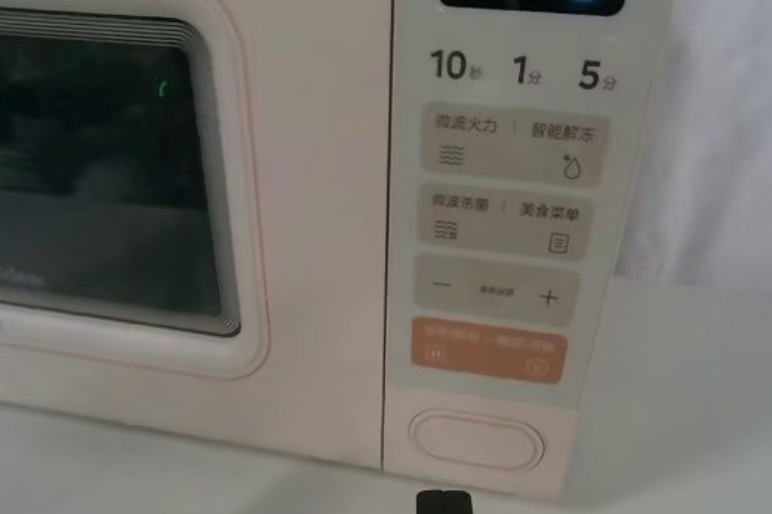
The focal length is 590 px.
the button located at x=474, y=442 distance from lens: 25 centimeters
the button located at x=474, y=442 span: 6 centimeters
